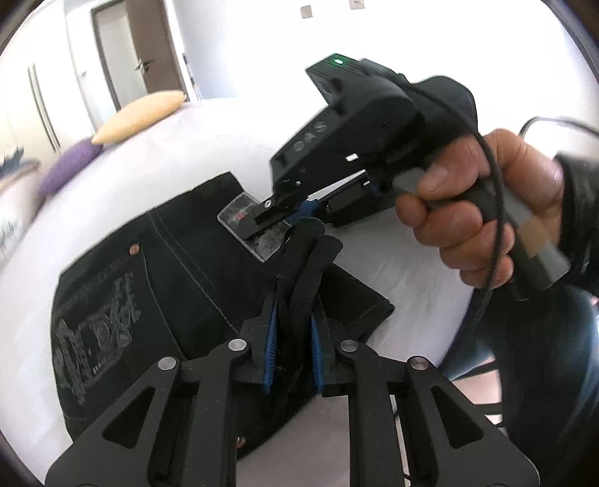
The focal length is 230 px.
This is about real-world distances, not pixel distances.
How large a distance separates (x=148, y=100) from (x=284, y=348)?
42.89 inches

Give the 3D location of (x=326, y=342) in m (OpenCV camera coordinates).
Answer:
(0.011, 0.039, 0.085)

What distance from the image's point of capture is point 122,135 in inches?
25.39

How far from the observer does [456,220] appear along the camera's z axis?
9.6 centimetres

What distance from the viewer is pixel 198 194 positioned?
264 millimetres

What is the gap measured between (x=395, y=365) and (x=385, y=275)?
135 millimetres

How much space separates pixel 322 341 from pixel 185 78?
338.8 centimetres

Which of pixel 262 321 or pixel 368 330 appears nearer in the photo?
pixel 262 321

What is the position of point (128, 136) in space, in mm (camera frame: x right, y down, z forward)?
(-690, -432, 666)

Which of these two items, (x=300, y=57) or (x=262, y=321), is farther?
(x=300, y=57)

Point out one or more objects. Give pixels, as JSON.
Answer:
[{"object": "pocket embroidery", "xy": [93, 333]}, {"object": "black denim pants", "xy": [157, 270]}]

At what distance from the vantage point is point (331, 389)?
6.8 cm

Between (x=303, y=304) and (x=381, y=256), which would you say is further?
(x=381, y=256)

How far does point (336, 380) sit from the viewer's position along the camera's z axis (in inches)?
2.70

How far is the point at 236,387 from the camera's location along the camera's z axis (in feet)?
0.21

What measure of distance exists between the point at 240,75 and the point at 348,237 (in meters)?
2.12

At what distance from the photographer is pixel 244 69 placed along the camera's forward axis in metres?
1.54

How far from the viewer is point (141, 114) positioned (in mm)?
664
